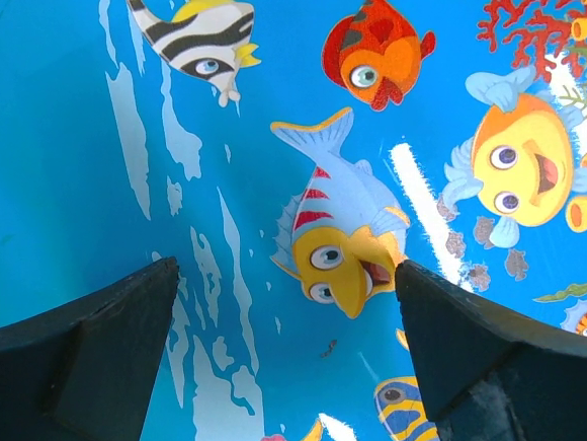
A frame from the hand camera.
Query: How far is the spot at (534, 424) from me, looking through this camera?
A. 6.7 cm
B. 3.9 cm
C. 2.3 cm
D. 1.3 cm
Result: A
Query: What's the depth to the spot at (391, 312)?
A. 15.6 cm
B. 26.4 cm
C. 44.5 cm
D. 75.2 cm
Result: A
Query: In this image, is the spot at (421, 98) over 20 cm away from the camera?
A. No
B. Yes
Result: A
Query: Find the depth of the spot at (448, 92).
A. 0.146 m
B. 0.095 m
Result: A
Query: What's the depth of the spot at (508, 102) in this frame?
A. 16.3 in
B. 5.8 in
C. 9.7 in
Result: B
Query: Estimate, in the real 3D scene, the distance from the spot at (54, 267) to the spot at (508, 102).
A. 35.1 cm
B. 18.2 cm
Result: B
